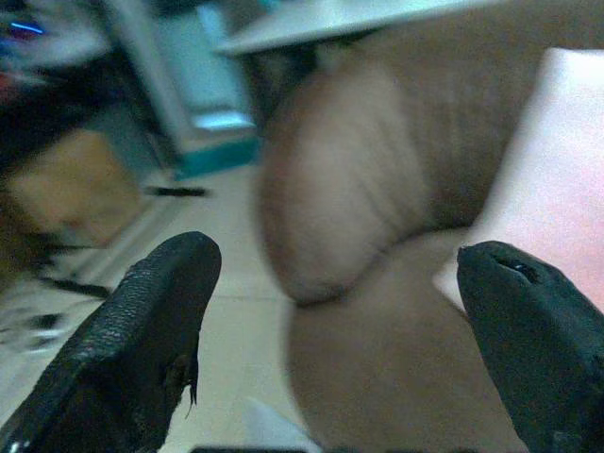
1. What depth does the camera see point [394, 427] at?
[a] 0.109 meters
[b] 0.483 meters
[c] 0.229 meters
[b] 0.483 meters
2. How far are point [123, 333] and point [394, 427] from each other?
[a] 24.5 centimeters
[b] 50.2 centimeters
[b] 50.2 centimeters
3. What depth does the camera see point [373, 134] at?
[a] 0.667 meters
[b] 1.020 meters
[a] 0.667 meters
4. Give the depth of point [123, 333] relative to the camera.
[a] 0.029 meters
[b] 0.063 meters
[b] 0.063 meters
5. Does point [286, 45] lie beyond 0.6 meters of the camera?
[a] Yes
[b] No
[a] Yes
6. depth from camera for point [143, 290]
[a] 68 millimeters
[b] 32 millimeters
[a] 68 millimeters
